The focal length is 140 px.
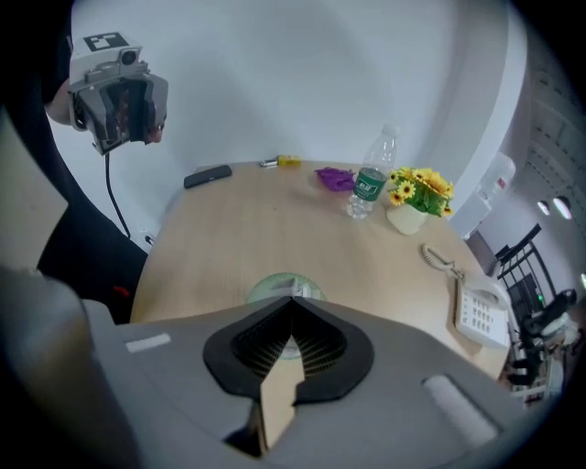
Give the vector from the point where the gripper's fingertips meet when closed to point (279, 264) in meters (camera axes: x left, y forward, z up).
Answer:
(0.020, 0.143, -0.008)

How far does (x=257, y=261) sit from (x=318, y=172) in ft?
1.238

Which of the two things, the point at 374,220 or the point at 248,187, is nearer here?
the point at 374,220

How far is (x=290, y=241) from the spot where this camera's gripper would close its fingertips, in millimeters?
182

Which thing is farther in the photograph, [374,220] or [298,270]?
[374,220]

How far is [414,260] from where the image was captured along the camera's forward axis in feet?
0.890

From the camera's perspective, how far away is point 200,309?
0.182 metres

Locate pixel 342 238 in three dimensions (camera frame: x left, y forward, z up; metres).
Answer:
(-0.110, 0.302, -0.017)

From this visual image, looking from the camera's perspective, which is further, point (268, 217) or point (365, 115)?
point (365, 115)

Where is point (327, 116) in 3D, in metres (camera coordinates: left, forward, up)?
(-0.133, 0.453, 0.459)

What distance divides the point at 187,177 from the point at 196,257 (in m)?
0.358

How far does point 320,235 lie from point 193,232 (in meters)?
0.293

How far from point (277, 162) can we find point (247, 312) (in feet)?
1.830

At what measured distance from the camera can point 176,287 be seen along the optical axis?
0.646ft

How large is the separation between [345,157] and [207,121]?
0.615 m

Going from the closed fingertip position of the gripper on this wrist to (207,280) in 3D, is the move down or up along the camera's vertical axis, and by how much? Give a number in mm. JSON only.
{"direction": "down", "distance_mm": 35}

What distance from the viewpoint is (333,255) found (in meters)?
0.272

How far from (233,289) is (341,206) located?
13.11 inches

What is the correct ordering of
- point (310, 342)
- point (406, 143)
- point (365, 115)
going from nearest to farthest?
point (310, 342) → point (365, 115) → point (406, 143)

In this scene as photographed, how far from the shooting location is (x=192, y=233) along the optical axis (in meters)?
0.279

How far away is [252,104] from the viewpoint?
37.8 centimetres

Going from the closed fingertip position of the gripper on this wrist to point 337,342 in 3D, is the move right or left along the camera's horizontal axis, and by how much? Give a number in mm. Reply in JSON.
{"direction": "right", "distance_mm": 27}

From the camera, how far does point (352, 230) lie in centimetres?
32.0

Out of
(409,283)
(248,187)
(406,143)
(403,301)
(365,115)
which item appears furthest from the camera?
(406,143)

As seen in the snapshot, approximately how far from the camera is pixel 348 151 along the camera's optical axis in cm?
58.3

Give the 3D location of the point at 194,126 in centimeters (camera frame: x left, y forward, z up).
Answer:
(37.4, 37.6, 39.2)

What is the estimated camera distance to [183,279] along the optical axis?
0.684ft
